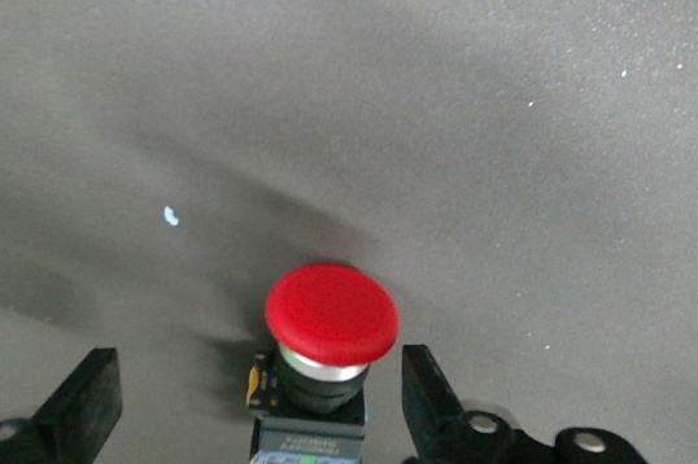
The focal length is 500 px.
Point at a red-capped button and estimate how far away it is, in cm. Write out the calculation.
Location: (330, 314)
Edge pixels: (266, 315), (397, 315)
Size in pixels = 397 - 266 = 131 px
Physical size ≈ 3.7 cm
Distance = focal length × physical size / size in pixels = 500 × 3.7 / 131 = 14.1 cm
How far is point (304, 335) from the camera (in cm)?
13.3
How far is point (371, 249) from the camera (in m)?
0.155
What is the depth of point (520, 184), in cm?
14.5
